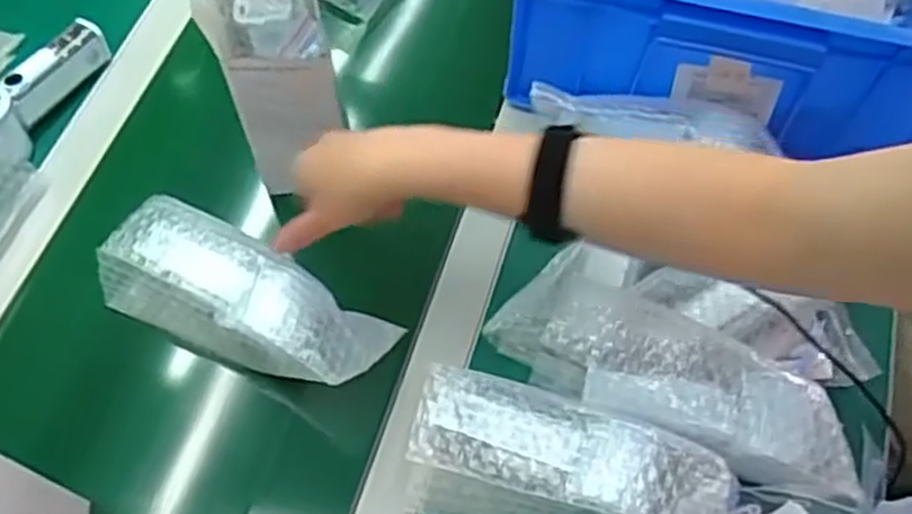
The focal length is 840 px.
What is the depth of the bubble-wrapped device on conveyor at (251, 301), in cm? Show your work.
Edge pixels: (107, 237), (378, 360)
Real size ≈ 21.3 cm
Apparent size = √((378 − 107)² + (360 − 237)²) = 298 px
Distance = focal length × real size / apparent size = 840 × 21.3 / 298 = 60.0 cm
